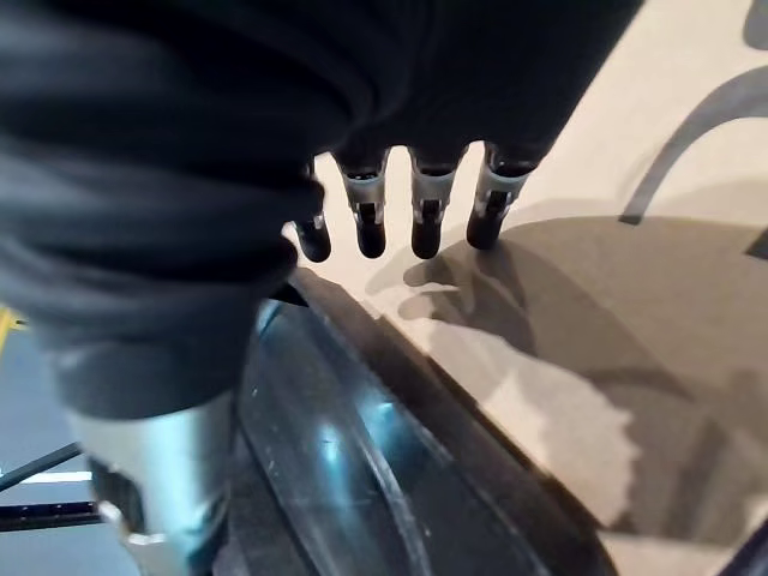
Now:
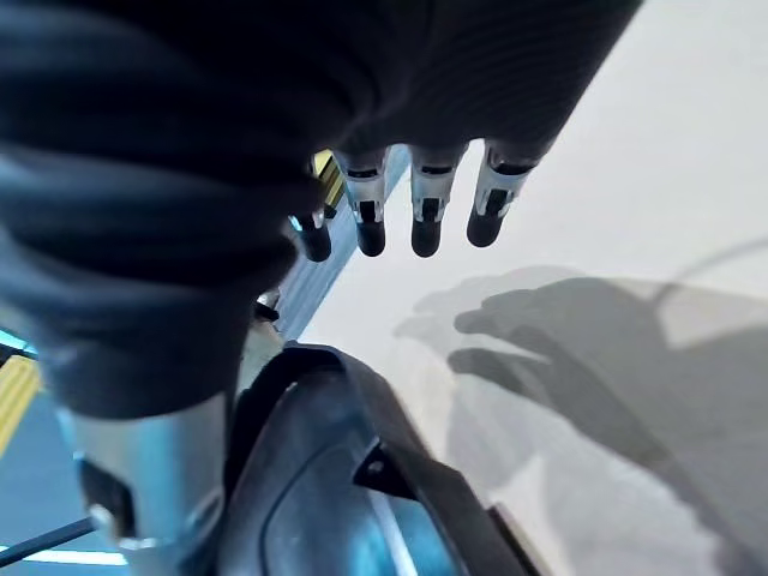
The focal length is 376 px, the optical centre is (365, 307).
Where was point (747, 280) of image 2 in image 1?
[548, 209]
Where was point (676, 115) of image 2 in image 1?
hidden
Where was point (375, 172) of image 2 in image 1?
on the gripper
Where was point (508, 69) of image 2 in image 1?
on the gripper
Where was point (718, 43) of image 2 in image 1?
out of view
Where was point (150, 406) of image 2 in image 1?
on the gripper
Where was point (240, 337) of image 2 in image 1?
on the gripper
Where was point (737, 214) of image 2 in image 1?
[553, 153]
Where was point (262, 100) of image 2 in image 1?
on the gripper
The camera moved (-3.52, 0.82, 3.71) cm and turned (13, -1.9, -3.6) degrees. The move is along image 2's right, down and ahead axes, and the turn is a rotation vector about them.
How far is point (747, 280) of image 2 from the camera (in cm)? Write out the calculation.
Same point in image 1: (548, 209)
Lens distortion: small
Without the rotation = (548, 209) rotated by (-13, 1.9, 3.6) degrees = (561, 307)
Disparity in x = 561 - 747 = -186 px
Pixels from centre = 561 - 365 = 196 px
Depth = (focal length · move right - pixels from centre · move ahead) / disparity = (376 · (-3.52) - 196 · 3.71) / (-186) = (-1323.52 - 727.16) / (-186) = -2050.68 / (-186) = 11.0 cm
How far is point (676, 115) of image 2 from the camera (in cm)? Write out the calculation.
Same point in image 1: hidden, so can't triangulate
Depth ≈ 14.0 cm
